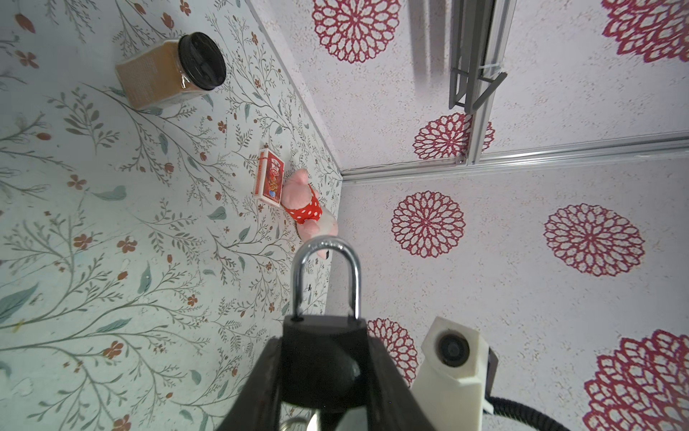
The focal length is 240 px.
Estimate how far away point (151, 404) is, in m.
0.268
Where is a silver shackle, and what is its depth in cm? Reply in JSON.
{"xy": [326, 241], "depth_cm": 9.9}
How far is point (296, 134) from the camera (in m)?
0.576
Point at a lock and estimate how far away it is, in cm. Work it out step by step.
Location: (326, 358)
Endpoints: (283, 323), (366, 324)
Size in pixels = sqrt((366 - 283)**2 + (324 - 323)**2) = 83 px
Physical size ~ 3.0 cm
Distance = focal length * physical size / size in pixels = 240 * 3.0 / 83 = 8.7 cm
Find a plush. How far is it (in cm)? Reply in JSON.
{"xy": [317, 222], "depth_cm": 51.9}
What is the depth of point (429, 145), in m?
0.726
